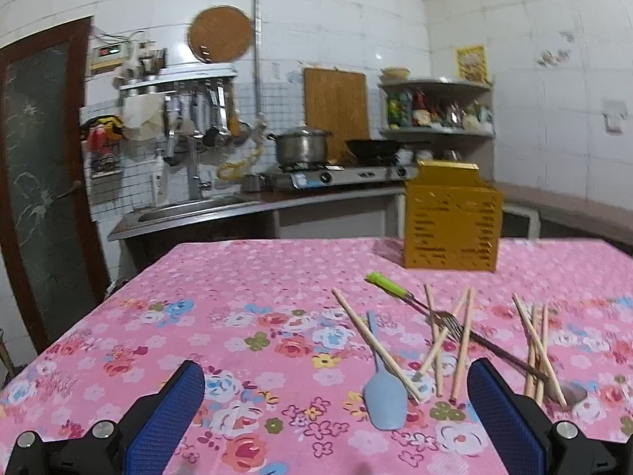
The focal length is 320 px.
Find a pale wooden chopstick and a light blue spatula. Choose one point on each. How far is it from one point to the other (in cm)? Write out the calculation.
Pale wooden chopstick: pixel (364, 330), depth ≈ 32.2 cm
Light blue spatula: pixel (384, 393), depth ≈ 23.8 cm
Offset in the image plane ≈ 3.7 cm
Depth offset = 32.2 − 23.8 = 8.4 cm
Distance = √(offset in the image plane² + depth offset²) = √(3.7² + 8.4²) = 9.2 cm
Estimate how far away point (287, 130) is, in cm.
133.7
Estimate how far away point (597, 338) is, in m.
0.271
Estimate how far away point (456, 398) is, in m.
0.226
